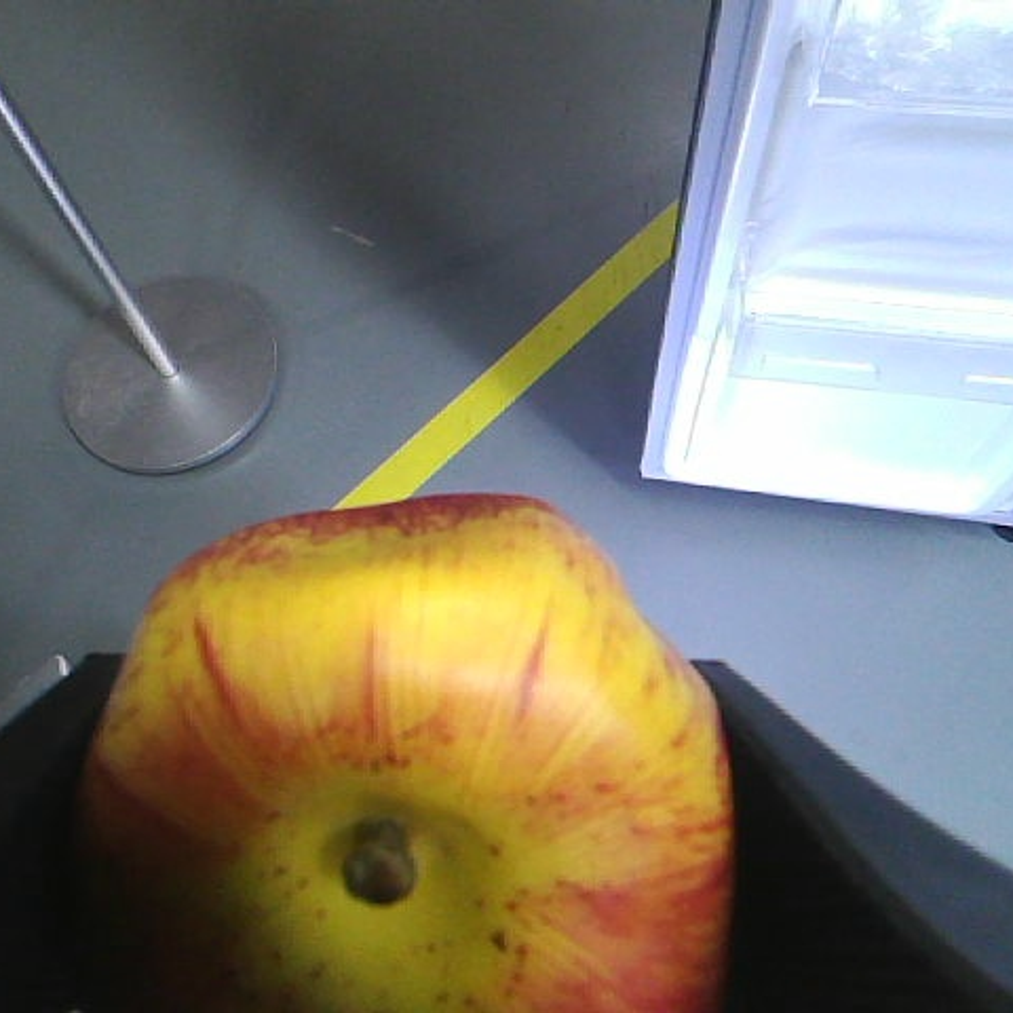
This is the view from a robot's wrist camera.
- Which 3D move takes the apple at x=406, y=771 to the round metal disc at x=148, y=423, stated as camera left/right, up/down and forward/back distances?
(1) 330 mm to the right, 87 mm up, 1174 mm forward
(2) 330 mm to the left, 87 mm down, 1174 mm forward
(3) 330 mm to the left, 87 mm up, 1174 mm forward
(4) 330 mm to the right, 87 mm down, 1174 mm forward
- 3
- Is a finger opening of 560 mm wide enough for the round metal disc at x=148, y=423?
(1) No
(2) Yes
- 2
